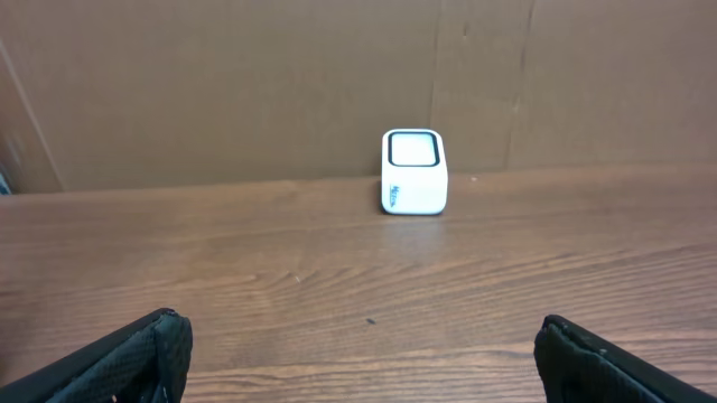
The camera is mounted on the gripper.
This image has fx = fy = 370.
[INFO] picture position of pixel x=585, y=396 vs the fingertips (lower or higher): lower
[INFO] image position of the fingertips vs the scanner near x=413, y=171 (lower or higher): lower
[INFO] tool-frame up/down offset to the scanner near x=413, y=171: 10.9 centimetres down
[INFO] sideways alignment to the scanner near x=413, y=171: 7.3 centimetres to the right
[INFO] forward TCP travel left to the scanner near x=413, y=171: 39.3 centimetres
